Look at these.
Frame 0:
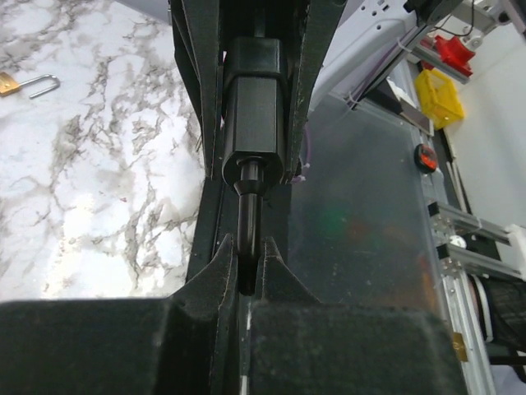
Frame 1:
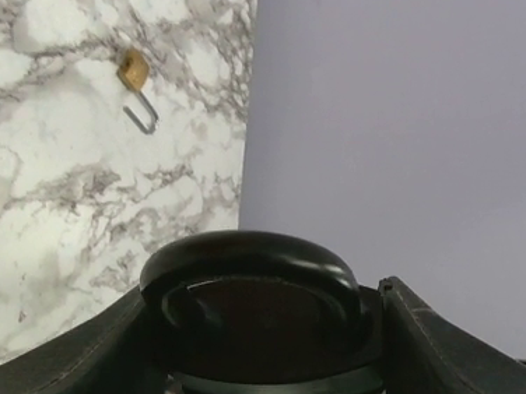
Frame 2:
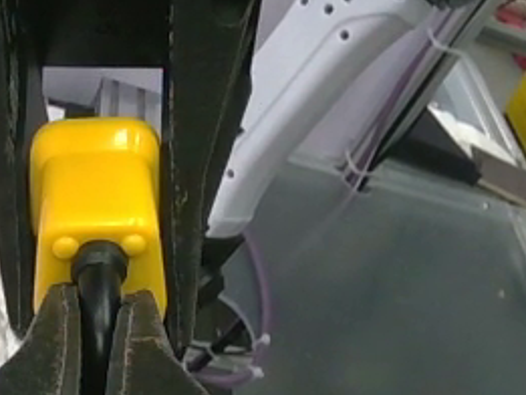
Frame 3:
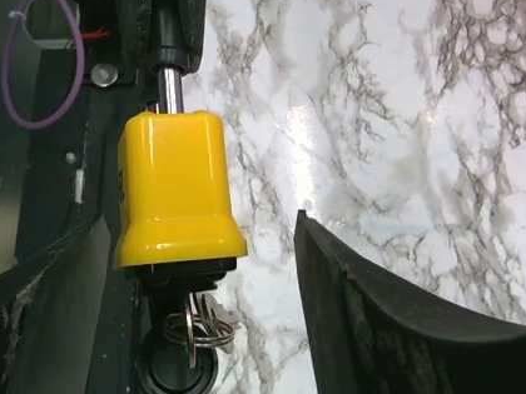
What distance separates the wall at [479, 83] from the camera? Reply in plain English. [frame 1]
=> 71.3 centimeters, roughly.
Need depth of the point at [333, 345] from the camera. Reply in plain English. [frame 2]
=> 71.3 centimeters from the camera.
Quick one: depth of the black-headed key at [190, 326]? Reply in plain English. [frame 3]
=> The camera is 11.7 centimeters from the black-headed key at [190, 326].
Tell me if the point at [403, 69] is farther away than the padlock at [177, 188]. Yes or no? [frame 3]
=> Yes.
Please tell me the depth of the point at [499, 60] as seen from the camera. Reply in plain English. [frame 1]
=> Close to 70.1 centimeters.
